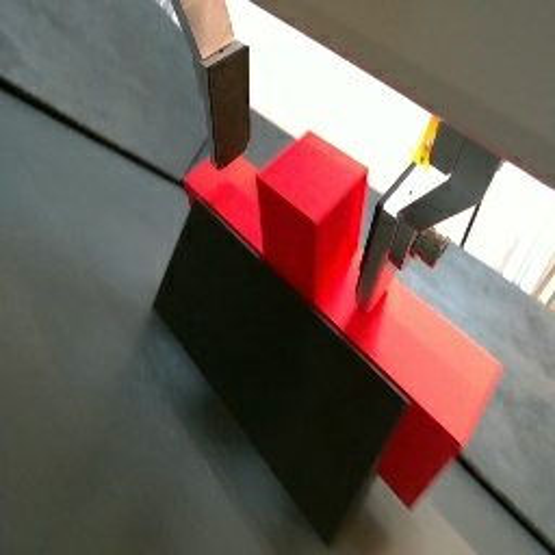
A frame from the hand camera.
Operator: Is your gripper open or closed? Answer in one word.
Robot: Open
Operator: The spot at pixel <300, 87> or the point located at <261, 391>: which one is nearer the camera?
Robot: The point located at <261, 391>.
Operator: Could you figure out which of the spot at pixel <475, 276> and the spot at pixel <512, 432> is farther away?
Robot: The spot at pixel <475, 276>.
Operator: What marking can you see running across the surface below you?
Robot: A straight, dark seam runs across the grey surface.
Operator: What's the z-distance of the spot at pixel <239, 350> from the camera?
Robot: 14.7 cm.
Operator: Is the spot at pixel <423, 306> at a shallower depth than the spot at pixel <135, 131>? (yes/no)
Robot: Yes.
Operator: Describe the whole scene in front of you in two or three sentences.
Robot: A bright red object with a raised rectangular block on top and a flat black panel along its front stands on a dark grey surface. My two gripper fingers are on either side of the raised block. The background beyond the surface is very bright.
